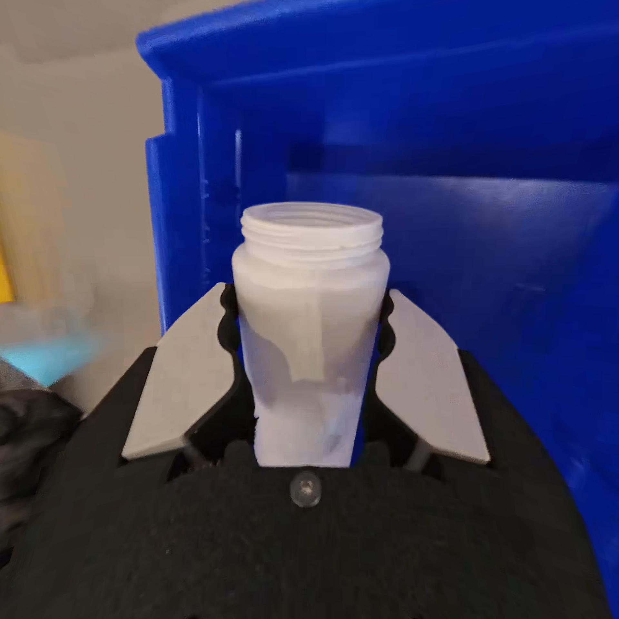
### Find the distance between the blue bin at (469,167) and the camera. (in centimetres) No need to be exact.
15

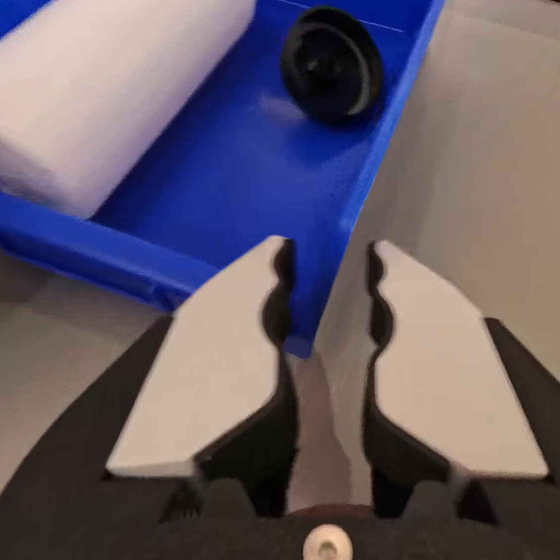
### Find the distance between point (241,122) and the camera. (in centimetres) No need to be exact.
26

